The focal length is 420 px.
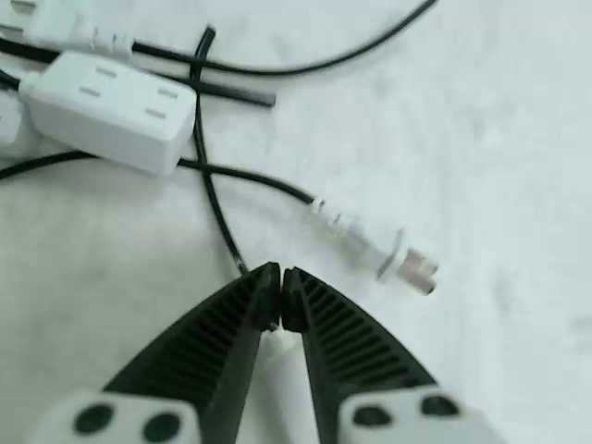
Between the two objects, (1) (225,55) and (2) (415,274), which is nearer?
(2) (415,274)

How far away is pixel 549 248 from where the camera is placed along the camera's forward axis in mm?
175

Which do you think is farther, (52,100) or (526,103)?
(526,103)

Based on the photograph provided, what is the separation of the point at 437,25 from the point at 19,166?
0.182 m

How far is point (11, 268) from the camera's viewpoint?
0.153 meters

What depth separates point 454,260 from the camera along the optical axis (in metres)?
0.170

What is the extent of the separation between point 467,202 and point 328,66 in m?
0.082

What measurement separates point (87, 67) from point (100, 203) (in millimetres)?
49

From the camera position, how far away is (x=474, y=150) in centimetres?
17.9

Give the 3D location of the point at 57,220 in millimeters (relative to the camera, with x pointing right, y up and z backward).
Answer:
(-94, 1, -158)

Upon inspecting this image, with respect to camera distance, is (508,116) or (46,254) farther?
(508,116)

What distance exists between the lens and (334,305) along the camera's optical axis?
11.2 cm

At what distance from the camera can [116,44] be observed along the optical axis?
0.170m

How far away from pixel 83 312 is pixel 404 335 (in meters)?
0.120

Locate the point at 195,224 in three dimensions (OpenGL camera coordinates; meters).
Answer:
(-0.043, -0.001, -0.163)

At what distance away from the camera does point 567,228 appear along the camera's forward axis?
17.7 cm

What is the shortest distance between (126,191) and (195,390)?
0.105 meters

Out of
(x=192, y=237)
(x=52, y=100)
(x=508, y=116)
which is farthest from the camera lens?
(x=508, y=116)

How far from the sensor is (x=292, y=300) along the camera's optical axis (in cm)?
11.8

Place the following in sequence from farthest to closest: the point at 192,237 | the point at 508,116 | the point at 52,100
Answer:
the point at 508,116, the point at 192,237, the point at 52,100

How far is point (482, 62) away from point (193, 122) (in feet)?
0.422

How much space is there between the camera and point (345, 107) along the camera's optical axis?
0.177 meters

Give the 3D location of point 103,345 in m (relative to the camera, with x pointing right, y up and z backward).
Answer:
(-0.073, -0.044, -0.151)
